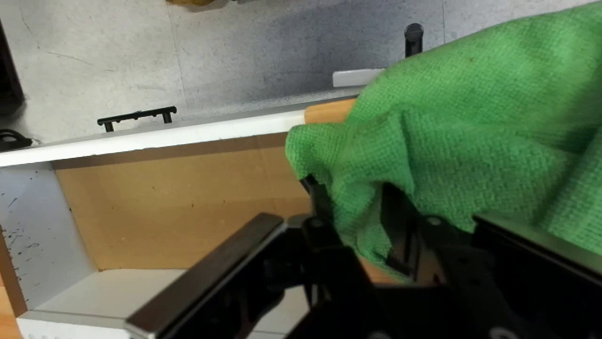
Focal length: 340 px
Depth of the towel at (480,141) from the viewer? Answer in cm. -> 14.1 cm
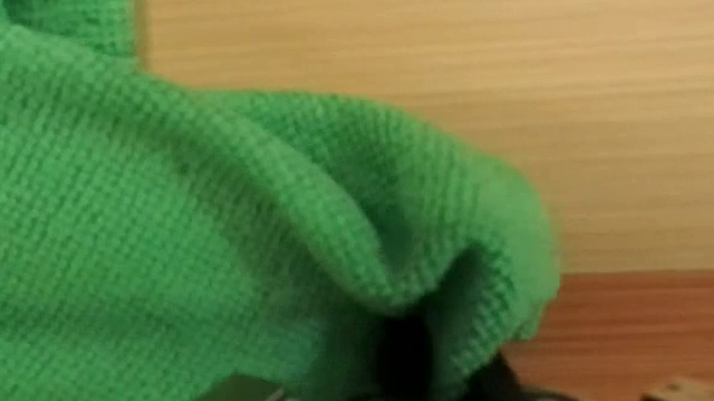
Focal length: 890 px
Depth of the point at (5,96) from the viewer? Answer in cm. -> 15.0 cm
